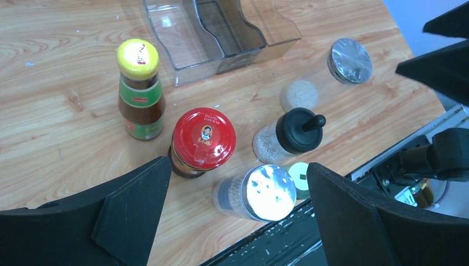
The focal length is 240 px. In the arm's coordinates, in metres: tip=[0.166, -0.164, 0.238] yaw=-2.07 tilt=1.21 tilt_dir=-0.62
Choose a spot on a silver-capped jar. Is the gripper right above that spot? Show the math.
Silver-capped jar: pixel (254, 196)
Going straight down, the gripper lands at: (189, 192)
Error right in the picture ~ 0.044 m
Error up in the picture ~ -0.012 m
Picture right, in the arm's axes = (cos(yaw), sin(yaw)) = (cos(-2.07), sin(-2.07)) = (-0.479, -0.878)
Picture up, in the arm's axes = (-sin(yaw), cos(yaw)) = (0.878, -0.479)
Move = error right * picture right + error up * picture up = 0.044 * (-0.479, -0.878) + (-0.012) * (0.878, -0.479) = (-0.032, -0.033) m
New position = tip + move = (0.166, -0.164) + (-0.032, -0.033) = (0.134, -0.197) m
Distance to move = sqrt((-0.032)**2 + (-0.033)**2) = 0.046 m
Lined up (within 0.02 m)? 0.046 >= 0.02, so no
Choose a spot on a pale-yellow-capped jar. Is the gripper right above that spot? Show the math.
Pale-yellow-capped jar: pixel (142, 102)
Going straight down, the gripper lands at: (189, 192)
Error right in the picture ~ -0.071 m
Error up in the picture ~ 0.073 m
Picture right, in the arm's axes = (cos(yaw), sin(yaw)) = (cos(-2.07), sin(-2.07)) = (-0.479, -0.878)
Picture up, in the arm's axes = (-sin(yaw), cos(yaw)) = (0.878, -0.479)
Move = error right * picture right + error up * picture up = -0.071 * (-0.479, -0.878) + 0.073 * (0.878, -0.479) = (0.098, 0.027) m
New position = tip + move = (0.166, -0.164) + (0.098, 0.027) = (0.264, -0.137) m
Distance to move = sqrt(0.098**2 + 0.027**2) = 0.102 m
Lined up (within 0.02 m)? 0.102 >= 0.02, so no
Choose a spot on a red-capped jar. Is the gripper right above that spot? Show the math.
Red-capped jar: pixel (204, 135)
Going straight down, the gripper lands at: (189, 192)
Error right in the picture ~ -0.007 m, after correcting for the viewing angle (in raw pixels, the point is right of the landing spot)
Error up in the picture ~ 0.047 m
Picture right, in the arm's axes = (cos(yaw), sin(yaw)) = (cos(-2.07), sin(-2.07)) = (-0.479, -0.878)
Picture up, in the arm's axes = (-sin(yaw), cos(yaw)) = (0.878, -0.479)
Move = error right * picture right + error up * picture up = -0.007 * (-0.479, -0.878) + 0.047 * (0.878, -0.479) = (0.045, -0.016) m
New position = tip + move = (0.166, -0.164) + (0.045, -0.016) = (0.211, -0.180) m
Distance to move = sqrt(0.045**2 + (-0.016)**2) = 0.048 m
Lined up (within 0.02 m)? 0.048 >= 0.02, so no
